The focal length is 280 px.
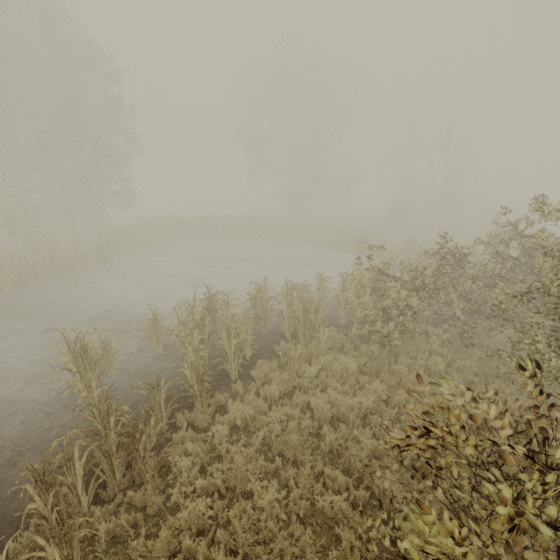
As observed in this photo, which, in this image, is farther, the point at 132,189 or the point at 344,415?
the point at 132,189

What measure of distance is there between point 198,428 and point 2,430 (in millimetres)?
4423

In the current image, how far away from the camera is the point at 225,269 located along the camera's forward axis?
1761cm

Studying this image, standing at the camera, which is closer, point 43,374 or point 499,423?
point 499,423

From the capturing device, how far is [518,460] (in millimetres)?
3127

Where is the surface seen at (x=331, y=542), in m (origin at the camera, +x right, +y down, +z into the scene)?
(0.80, 4.08, 4.36)

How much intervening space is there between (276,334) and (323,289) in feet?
11.1

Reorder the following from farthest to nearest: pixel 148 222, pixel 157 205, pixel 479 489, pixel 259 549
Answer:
1. pixel 157 205
2. pixel 148 222
3. pixel 259 549
4. pixel 479 489

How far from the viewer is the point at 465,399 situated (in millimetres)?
3053

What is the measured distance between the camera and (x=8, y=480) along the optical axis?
5242 mm

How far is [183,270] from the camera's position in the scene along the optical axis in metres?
17.2

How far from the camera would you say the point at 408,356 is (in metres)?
8.89

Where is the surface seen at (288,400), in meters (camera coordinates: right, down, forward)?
(0.21, 3.06, 7.12)

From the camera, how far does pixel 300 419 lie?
5.84 metres

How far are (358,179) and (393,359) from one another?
3334cm

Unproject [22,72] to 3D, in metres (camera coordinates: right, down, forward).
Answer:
(-15.60, -12.58, 16.95)

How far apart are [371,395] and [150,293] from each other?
37.5 feet

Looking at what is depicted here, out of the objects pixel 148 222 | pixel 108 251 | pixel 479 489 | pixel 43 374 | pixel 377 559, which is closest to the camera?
pixel 479 489

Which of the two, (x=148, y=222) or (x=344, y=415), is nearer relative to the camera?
(x=344, y=415)

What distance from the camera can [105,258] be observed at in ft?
57.8

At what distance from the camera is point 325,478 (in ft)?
17.0
